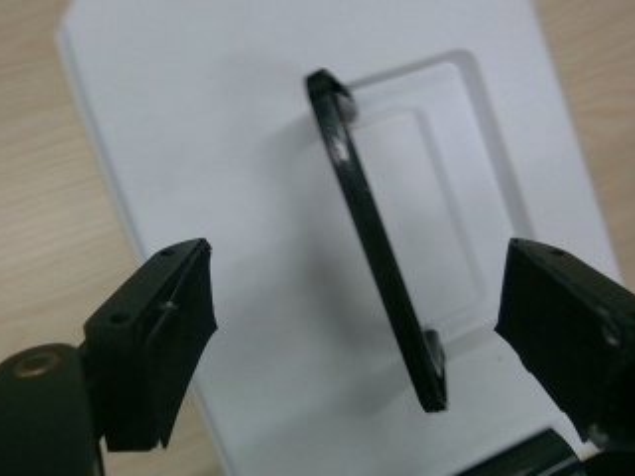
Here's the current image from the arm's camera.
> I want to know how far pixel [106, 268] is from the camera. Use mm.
274
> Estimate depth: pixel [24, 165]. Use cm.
26.4
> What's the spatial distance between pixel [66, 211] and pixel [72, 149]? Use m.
0.039
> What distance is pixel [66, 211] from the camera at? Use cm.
26.9
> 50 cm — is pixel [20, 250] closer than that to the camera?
Yes.
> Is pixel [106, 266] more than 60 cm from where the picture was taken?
No.
